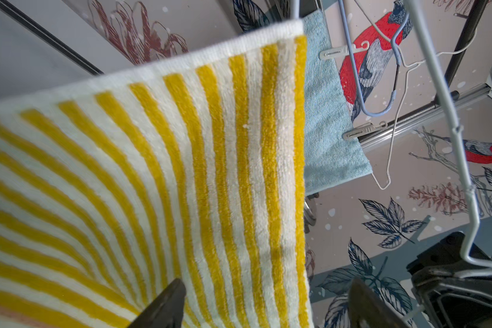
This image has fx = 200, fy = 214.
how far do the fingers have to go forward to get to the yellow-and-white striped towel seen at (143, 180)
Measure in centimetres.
3.8

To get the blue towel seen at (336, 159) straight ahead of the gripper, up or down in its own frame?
down

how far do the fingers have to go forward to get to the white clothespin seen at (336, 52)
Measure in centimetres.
33.1

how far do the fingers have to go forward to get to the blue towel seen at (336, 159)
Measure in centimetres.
33.0

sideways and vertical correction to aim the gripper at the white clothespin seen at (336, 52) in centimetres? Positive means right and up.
[+12.2, +10.7]

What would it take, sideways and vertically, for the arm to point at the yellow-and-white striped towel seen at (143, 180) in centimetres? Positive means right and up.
[-7.0, +3.3]

